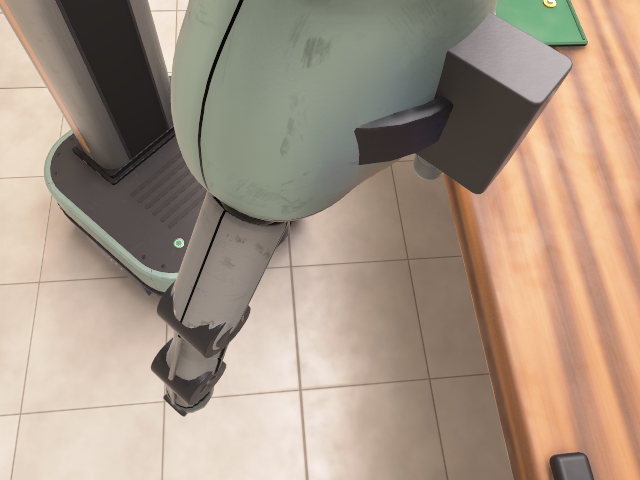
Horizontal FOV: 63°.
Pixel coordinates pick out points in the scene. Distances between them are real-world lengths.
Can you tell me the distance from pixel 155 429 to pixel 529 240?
36.07 inches

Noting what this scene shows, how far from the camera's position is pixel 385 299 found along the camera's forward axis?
1278 millimetres

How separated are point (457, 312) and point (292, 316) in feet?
1.328

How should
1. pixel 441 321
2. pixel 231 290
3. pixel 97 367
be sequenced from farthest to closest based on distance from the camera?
1. pixel 441 321
2. pixel 97 367
3. pixel 231 290

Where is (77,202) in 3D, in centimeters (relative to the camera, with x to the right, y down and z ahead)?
(-49.4, -7.6, 105.8)

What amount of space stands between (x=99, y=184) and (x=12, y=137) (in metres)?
0.523

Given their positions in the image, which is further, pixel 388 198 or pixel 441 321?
pixel 388 198

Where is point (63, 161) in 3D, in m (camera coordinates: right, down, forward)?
(-0.541, -0.166, 1.097)

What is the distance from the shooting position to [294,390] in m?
1.171

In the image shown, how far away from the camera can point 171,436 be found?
111.3cm

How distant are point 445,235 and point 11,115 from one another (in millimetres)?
1231

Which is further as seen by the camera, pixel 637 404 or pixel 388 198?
pixel 388 198

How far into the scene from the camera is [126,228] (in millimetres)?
1041

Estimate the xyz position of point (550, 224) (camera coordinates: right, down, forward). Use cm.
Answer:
(23.4, -1.6, 52.8)

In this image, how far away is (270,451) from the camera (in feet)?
3.651

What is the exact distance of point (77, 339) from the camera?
1.187 metres

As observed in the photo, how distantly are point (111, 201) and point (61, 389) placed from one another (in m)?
0.436

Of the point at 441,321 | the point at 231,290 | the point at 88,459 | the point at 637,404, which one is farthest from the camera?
the point at 441,321

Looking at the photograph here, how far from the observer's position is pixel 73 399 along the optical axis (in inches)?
44.55

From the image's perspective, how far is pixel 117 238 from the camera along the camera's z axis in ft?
3.379

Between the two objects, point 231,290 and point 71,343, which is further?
point 71,343

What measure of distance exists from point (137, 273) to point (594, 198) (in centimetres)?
82.3

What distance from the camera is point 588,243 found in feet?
1.712
